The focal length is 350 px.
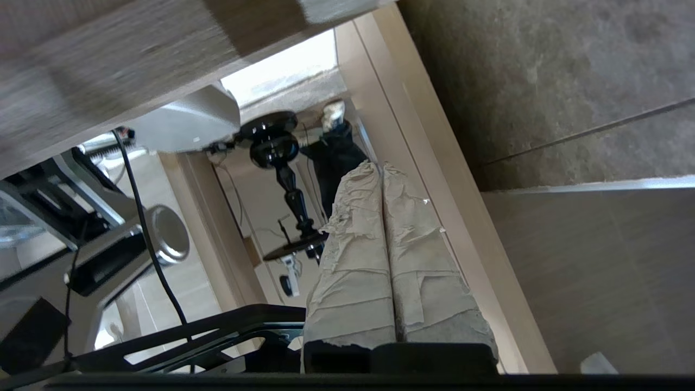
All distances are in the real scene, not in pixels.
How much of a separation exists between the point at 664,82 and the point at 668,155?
0.217 ft

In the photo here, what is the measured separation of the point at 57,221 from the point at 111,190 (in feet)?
0.314

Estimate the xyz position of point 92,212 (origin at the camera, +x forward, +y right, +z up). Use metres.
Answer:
(0.604, -0.446, -0.025)

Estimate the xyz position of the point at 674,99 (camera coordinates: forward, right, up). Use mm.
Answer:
(284, 264, 80)

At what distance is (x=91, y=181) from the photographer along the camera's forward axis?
22.71 inches

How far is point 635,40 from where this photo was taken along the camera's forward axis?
11.54 inches

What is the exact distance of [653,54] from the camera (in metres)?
0.283

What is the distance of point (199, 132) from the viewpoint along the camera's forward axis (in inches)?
27.06

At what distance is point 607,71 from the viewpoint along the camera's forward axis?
13.25 inches

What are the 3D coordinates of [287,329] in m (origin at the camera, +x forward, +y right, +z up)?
(0.234, -0.041, -0.088)

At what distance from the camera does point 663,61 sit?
0.278 meters

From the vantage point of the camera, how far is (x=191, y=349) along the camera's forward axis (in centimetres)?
22.3

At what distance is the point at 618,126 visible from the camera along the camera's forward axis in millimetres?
351

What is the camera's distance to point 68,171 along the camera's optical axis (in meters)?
0.547
